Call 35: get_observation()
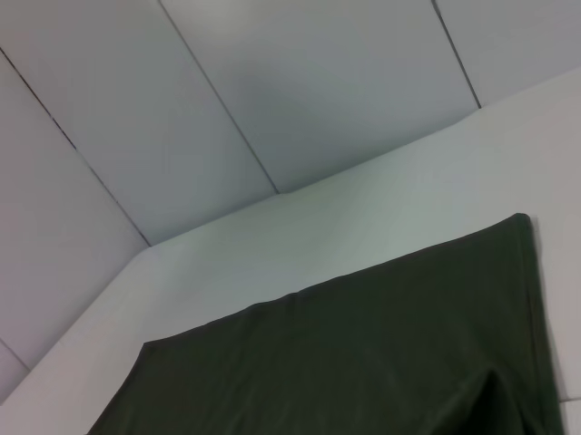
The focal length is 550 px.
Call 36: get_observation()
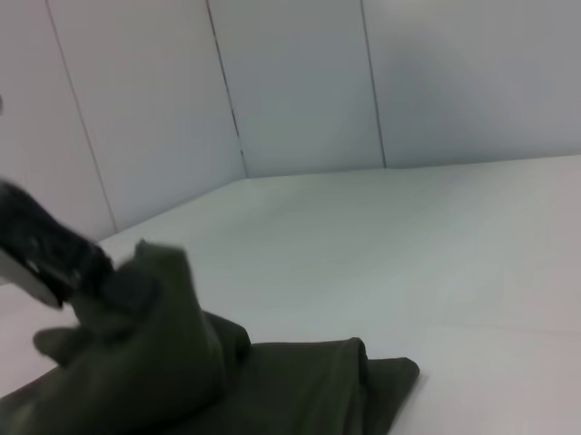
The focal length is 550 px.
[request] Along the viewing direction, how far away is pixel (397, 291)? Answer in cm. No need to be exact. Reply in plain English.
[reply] The range from the camera to pixel (397, 291) is 54 cm.
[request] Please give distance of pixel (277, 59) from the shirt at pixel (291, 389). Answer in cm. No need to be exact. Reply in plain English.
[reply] As the crow flies, pixel (277, 59) to the shirt at pixel (291, 389) is 92 cm.
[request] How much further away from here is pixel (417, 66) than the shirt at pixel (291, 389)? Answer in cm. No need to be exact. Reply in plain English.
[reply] With the shirt at pixel (291, 389) set to zero depth, pixel (417, 66) sits at 59 cm.
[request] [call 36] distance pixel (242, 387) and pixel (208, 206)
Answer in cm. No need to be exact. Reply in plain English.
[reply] The distance of pixel (242, 387) from pixel (208, 206) is about 74 cm.
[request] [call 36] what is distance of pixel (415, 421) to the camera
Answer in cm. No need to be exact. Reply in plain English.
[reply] The camera depth at pixel (415, 421) is 35 cm.
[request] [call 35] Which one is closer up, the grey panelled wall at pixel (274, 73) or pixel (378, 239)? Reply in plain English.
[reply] Looking at the grey panelled wall at pixel (274, 73) and pixel (378, 239), what sits nearer the lens is pixel (378, 239).
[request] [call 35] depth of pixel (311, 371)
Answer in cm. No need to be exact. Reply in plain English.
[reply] The camera depth at pixel (311, 371) is 52 cm.
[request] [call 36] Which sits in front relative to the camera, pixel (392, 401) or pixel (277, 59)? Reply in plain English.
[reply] The nearer to the camera, of pixel (392, 401) and pixel (277, 59), is pixel (392, 401).
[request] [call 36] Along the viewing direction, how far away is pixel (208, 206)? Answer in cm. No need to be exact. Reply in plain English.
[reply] The distance between the lens and pixel (208, 206) is 113 cm.
